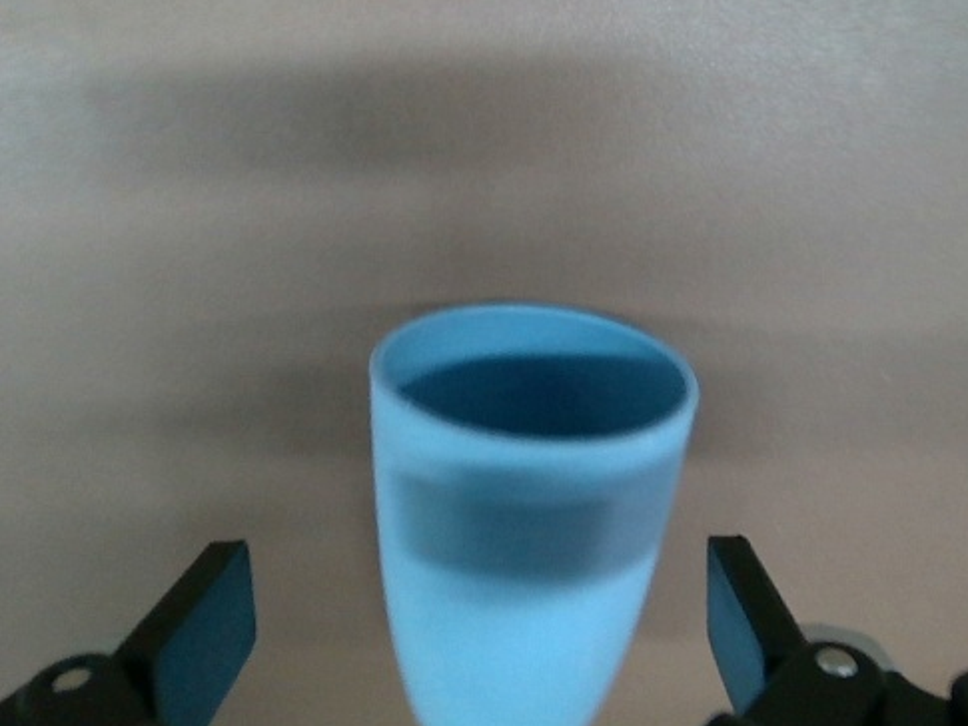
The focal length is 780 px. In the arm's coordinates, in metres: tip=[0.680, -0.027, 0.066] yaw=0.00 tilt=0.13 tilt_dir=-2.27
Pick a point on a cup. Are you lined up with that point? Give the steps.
Cup: at (533, 421)
Going straight down, the gripper lands at: (481, 551)
Offset right in the picture ≈ 0.007 m
Offset up in the picture ≈ 0.005 m
Picture right, in the arm's axes = (cos(yaw), sin(yaw)) = (cos(0.00), sin(0.00)) = (1.000, 0.000)
Picture up, in the arm's axes = (-sin(yaw), cos(yaw)) = (0.000, 1.000)
Move = offset right · picture right + offset up · picture up = 0.007 · (1.000, 0.000) + 0.005 · (0.000, 1.000) = (0.007, 0.005) m
Goal = tip + move = (0.680, -0.027) + (0.007, 0.005) = (0.687, -0.022) m
Distance to move = √(0.007² + 0.005²) = 0.009 m
Lined up (within 0.02 m)? 0.009 < 0.02, so yes
